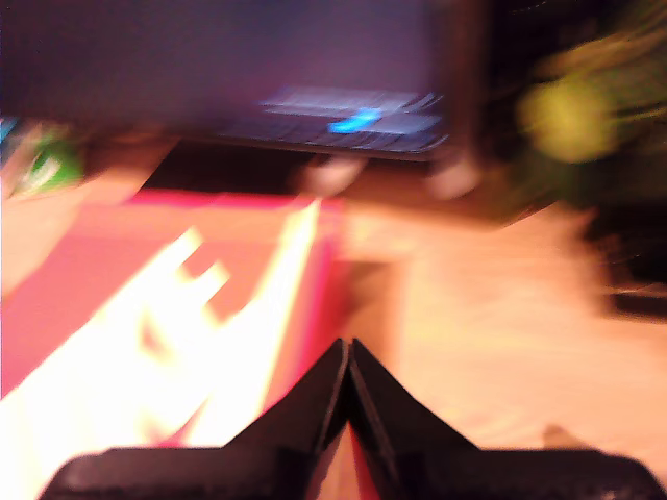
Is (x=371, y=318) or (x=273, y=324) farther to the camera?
(x=371, y=318)

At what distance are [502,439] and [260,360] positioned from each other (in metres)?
0.178

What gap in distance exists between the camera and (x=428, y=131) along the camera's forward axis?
33.4 cm

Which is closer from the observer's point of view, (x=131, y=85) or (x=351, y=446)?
(x=351, y=446)

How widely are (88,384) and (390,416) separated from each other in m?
0.246

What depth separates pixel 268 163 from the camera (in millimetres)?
557

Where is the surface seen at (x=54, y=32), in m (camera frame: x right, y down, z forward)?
(-0.240, -0.183, 0.399)

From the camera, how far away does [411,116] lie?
1.084 feet

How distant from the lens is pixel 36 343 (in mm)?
299

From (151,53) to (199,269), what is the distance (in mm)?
186

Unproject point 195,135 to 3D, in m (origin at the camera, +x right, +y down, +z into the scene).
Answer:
(-0.130, -0.103, 0.427)

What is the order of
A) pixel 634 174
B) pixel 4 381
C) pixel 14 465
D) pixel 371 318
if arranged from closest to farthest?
pixel 14 465 < pixel 4 381 < pixel 634 174 < pixel 371 318

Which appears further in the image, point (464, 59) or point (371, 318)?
point (371, 318)

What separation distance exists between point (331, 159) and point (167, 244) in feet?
0.731

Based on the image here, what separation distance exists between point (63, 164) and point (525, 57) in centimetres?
55.3

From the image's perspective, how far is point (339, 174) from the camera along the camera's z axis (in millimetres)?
511

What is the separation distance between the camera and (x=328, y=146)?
37.7 cm

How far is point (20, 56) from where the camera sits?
43.7 cm

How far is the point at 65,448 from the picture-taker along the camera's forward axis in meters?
0.252

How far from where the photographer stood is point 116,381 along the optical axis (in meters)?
0.273

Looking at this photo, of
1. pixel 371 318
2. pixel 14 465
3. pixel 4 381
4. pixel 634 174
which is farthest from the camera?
pixel 371 318

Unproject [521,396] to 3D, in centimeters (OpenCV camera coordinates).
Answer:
(13.0, 10.5, 34.1)
